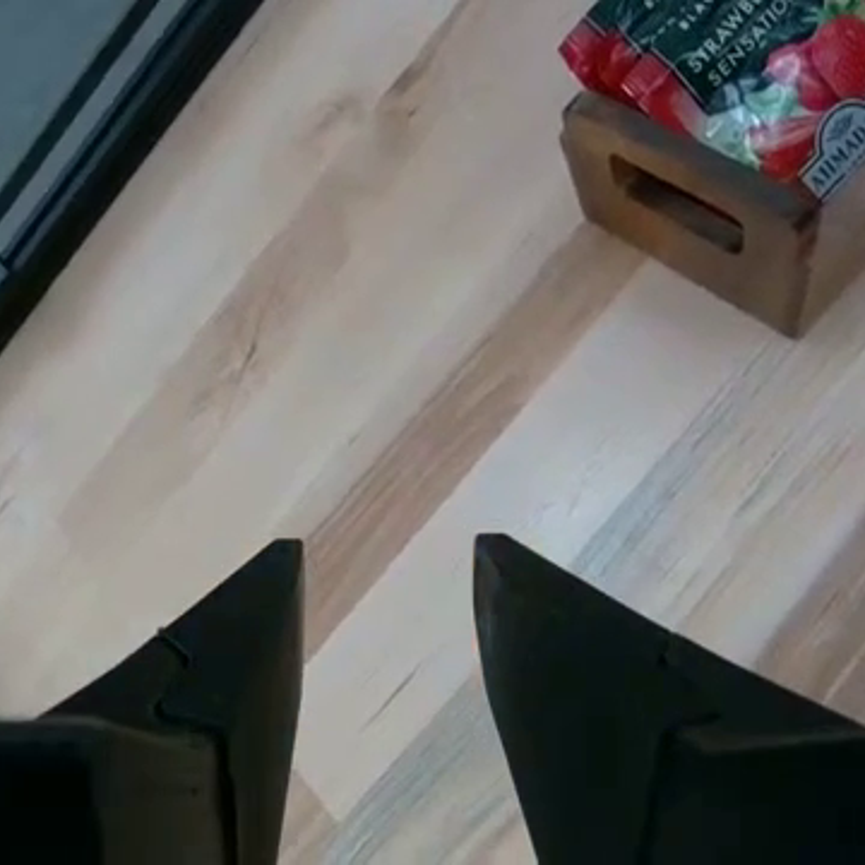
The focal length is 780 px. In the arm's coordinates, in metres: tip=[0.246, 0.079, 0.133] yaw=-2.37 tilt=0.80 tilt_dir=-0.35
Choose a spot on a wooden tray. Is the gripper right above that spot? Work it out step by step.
Wooden tray: pixel (767, 243)
Spot straight below the gripper: (556, 654)
Error right in the picture ≈ 0.069 m
Error up in the picture ≈ 0.089 m
Picture right, in the arm's axes = (cos(yaw), sin(yaw)) = (cos(-2.37), sin(-2.37)) = (-0.717, -0.697)
Picture up, in the arm's axes = (-sin(yaw), cos(yaw)) = (0.697, -0.717)
Move = error right × picture right + error up × picture up = 0.069 × (-0.717, -0.697) + 0.089 × (0.697, -0.717) = (0.013, -0.112) m
New position = tip + move = (0.246, 0.079) + (0.013, -0.112) = (0.259, -0.033) m
Distance to move = √(0.013² + (-0.112)²) = 0.113 m
Lined up (within 0.02 m)? 0.113 ≥ 0.02, so no
